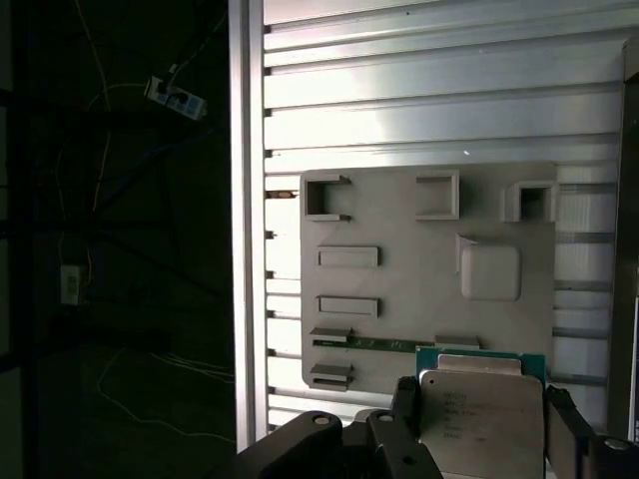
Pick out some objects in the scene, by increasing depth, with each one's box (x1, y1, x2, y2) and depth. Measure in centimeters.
- gray plastic board: [301, 163, 556, 393], 34.5 cm
- white power strip: [145, 76, 207, 121], 122.5 cm
- white power strip: [60, 264, 85, 305], 138.5 cm

